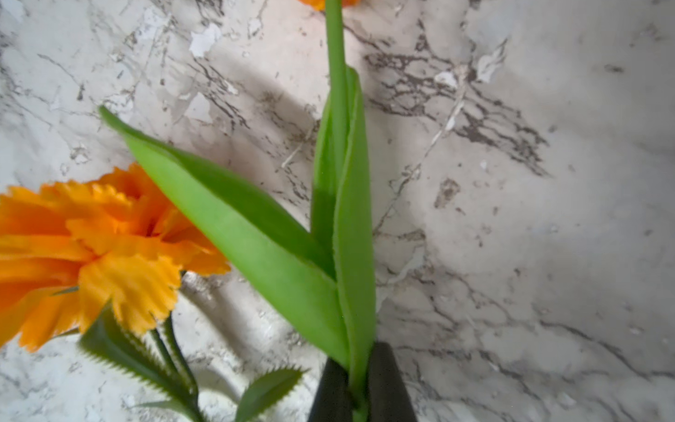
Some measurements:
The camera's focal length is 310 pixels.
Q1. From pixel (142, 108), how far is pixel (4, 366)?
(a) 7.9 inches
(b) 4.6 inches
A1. (b) 4.6 inches

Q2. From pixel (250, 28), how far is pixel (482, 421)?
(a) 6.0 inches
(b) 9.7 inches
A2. (a) 6.0 inches

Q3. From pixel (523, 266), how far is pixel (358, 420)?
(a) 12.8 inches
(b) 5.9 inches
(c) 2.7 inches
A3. (c) 2.7 inches

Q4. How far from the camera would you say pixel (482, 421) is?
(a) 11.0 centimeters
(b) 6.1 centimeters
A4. (a) 11.0 centimeters

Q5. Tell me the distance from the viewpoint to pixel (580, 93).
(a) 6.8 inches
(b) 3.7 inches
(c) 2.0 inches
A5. (b) 3.7 inches

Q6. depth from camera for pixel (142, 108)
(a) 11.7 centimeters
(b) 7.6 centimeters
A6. (a) 11.7 centimeters

